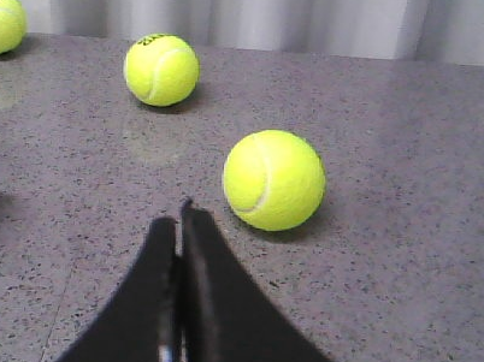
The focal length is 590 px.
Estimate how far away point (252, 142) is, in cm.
38.7
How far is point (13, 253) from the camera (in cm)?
37.0
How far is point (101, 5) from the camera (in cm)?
70.7
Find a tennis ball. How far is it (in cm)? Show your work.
Position in the image: (273, 170)
Opposite edges: (237, 144), (309, 216)
Apparent span = sqrt((309 - 237)**2 + (216 - 144)**2) = 102 px
True span ~ 6.5 cm
Depth = focal length * true span / apparent span = 590 * 6.5 / 102 = 37.6 cm
